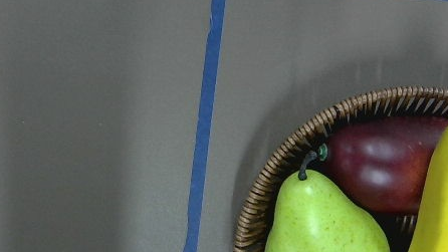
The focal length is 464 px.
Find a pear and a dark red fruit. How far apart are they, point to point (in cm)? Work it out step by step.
Pear: at (325, 246), depth ≈ 26.6 cm
Dark red fruit: at (381, 159), depth ≈ 27.7 cm
Offset across the image ≈ 6.0 cm
Depth offset = 27.7 − 26.6 = 1.1 cm
Straight-line distance = √(offset across the image² + depth offset²) = √(6.0² + 1.1²) = 6.1 cm
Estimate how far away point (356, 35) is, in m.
0.334
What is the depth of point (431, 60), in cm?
33.5
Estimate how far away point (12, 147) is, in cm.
33.9
